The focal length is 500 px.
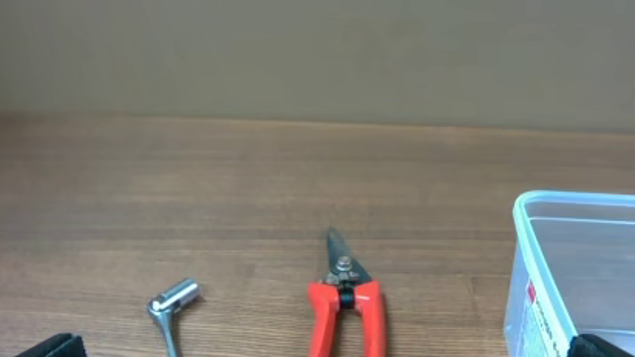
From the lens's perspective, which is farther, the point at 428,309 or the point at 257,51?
the point at 257,51

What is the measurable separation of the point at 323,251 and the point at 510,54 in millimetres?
346

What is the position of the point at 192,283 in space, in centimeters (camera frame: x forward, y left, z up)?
(35.1, 8.7, -7.3)

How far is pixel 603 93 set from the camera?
1.928ft

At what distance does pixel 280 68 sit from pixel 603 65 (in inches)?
14.91

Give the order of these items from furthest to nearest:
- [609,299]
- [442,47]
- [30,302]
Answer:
1. [442,47]
2. [30,302]
3. [609,299]

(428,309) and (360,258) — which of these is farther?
(360,258)

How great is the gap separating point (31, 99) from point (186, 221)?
36.4 cm

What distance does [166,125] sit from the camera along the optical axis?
2.025 feet

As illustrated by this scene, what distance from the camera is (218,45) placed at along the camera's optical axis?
1.974ft

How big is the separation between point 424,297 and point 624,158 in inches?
13.22

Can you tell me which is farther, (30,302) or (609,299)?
(30,302)

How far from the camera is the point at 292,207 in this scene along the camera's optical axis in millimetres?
457

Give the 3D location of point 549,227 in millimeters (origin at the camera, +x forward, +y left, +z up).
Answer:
(289, -135, -29)

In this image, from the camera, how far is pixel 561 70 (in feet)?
1.899

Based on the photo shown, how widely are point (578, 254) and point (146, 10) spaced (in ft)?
1.706

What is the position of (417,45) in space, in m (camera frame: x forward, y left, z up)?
(0.581, -0.117, 0.154)

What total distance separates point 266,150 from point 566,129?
14.47 inches

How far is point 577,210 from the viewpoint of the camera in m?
0.284

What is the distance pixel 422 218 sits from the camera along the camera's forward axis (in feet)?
1.435

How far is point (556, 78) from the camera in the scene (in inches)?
23.01

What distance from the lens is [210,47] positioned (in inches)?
23.77

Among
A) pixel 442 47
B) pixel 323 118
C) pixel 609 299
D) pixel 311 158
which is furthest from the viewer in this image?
pixel 323 118
